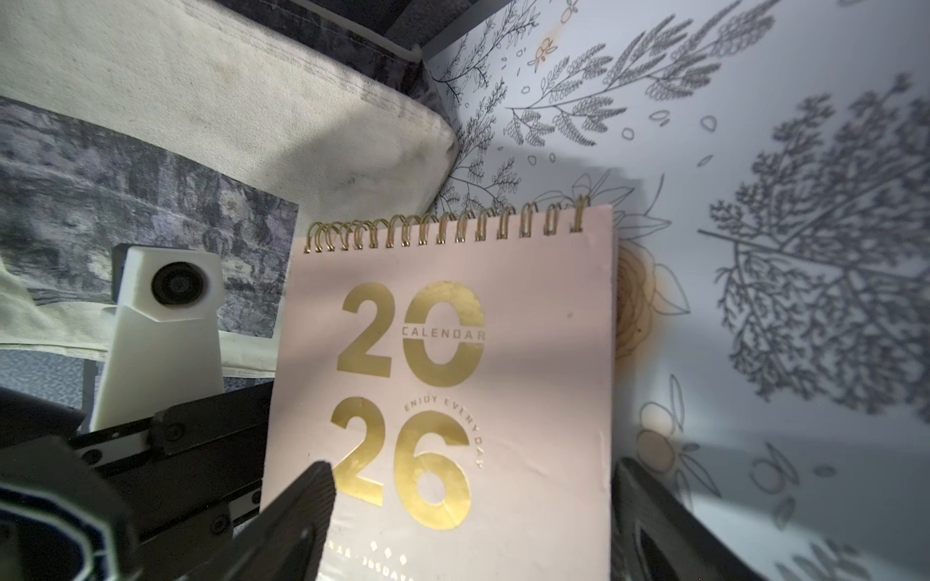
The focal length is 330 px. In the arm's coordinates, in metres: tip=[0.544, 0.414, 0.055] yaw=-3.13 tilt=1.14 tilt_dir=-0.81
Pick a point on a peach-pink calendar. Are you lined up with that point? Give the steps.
Peach-pink calendar: at (454, 377)
Going straight down, the gripper lands at: (484, 476)
Error right in the image ≈ -0.008 m
Error up in the image ≈ 0.027 m
Image right, in the arm's axes = (cos(yaw), sin(yaw)) = (cos(-3.13), sin(-3.13)) = (-1.000, -0.012)
Image up, in the arm's axes = (-sin(yaw), cos(yaw)) = (0.012, -1.000)
Move = error right × image right + error up × image up = -0.008 × (-1.000, -0.012) + 0.027 × (0.012, -1.000) = (0.008, -0.027) m
Target = tip + move = (0.544, 0.414) + (0.008, -0.027) = (0.552, 0.387) m
Distance to move = √(0.008² + (-0.027)²) = 0.028 m
Lined up (within 0.02 m)? 0.028 ≥ 0.02, so no
